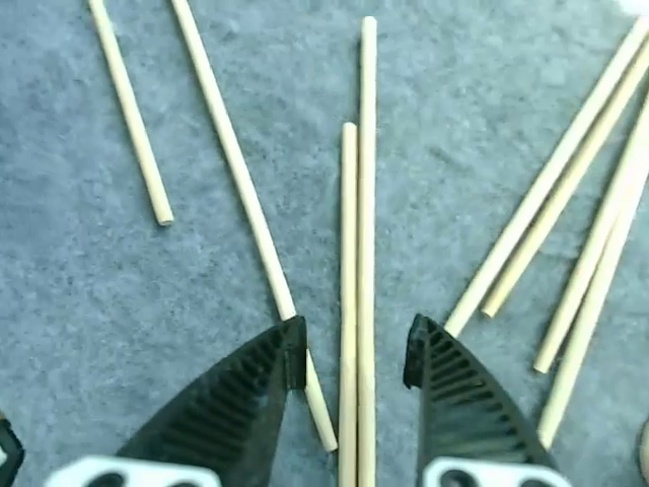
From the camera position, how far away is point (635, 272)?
6.71 inches

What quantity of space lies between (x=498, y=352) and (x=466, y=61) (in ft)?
0.379

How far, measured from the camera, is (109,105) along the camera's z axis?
18.2cm

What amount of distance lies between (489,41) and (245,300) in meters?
0.143

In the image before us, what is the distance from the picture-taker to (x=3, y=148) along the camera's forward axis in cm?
17.7

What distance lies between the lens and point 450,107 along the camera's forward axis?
7.20 inches

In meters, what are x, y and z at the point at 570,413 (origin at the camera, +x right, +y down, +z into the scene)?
(0.082, 0.059, 0.160)

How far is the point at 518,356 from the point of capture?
0.164m

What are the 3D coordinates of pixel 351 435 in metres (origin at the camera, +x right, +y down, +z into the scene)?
(0.005, 0.065, 0.155)

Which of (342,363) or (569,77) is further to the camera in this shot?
(569,77)

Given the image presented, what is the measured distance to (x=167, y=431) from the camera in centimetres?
8.4

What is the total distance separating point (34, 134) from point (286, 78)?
0.330 ft

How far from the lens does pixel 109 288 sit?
16.7cm

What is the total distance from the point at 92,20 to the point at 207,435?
0.597 feet

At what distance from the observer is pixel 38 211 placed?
0.567ft

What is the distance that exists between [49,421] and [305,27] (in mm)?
176

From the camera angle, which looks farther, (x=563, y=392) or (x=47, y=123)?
(x=47, y=123)

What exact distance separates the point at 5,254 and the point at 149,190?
58mm

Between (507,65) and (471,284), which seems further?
(507,65)

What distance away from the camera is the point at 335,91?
0.603 feet

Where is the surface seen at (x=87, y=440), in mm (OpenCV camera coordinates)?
(-85, 67, 156)
